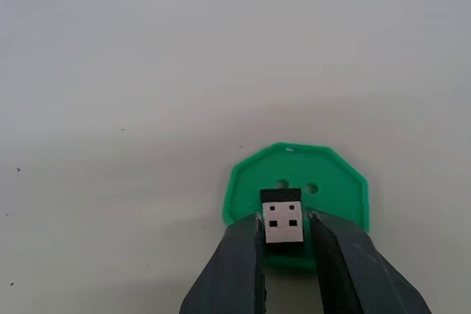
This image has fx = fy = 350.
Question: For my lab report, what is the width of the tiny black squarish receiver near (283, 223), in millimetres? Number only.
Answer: 11

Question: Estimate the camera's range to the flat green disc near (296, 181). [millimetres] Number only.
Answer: 119

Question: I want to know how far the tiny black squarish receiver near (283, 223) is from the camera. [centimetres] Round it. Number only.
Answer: 10

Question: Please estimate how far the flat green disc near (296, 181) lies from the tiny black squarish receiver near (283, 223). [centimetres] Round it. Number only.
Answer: 2

